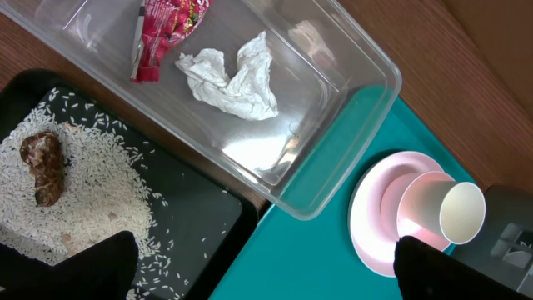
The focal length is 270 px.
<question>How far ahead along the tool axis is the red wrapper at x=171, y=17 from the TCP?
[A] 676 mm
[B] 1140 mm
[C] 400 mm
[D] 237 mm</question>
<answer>[D] 237 mm</answer>
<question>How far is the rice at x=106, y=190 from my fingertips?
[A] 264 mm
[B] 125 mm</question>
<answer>[A] 264 mm</answer>
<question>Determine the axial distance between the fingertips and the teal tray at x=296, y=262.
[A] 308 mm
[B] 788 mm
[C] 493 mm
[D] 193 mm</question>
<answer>[D] 193 mm</answer>
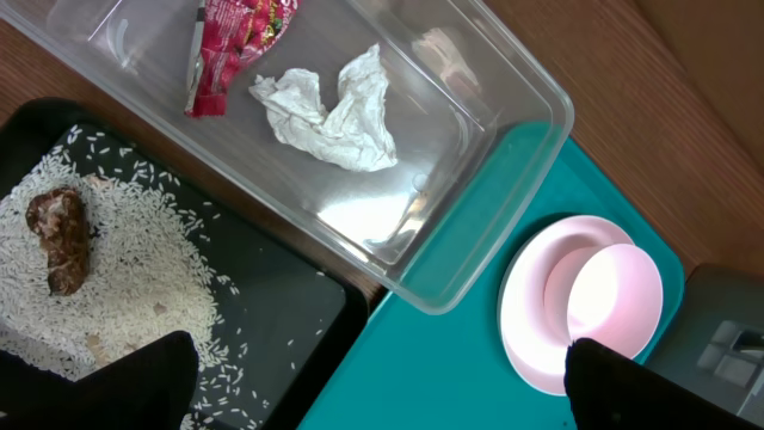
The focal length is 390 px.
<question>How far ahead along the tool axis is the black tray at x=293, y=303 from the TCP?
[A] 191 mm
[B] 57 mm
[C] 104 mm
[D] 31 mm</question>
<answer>[A] 191 mm</answer>
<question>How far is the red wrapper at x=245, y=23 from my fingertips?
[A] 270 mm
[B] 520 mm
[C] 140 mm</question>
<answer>[A] 270 mm</answer>
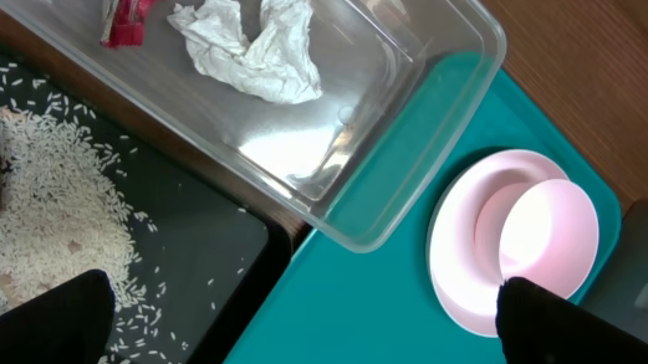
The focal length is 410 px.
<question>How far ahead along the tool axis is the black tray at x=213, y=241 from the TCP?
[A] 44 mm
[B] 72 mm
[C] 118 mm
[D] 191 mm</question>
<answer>[D] 191 mm</answer>
